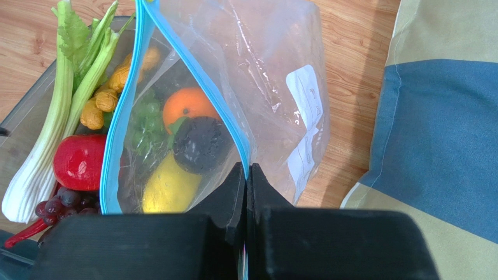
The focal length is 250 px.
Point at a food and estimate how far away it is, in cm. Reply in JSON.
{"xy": [78, 158], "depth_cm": 29.6}
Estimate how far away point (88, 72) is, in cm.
30.8
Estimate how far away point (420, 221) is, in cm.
23.8
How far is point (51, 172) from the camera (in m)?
0.33
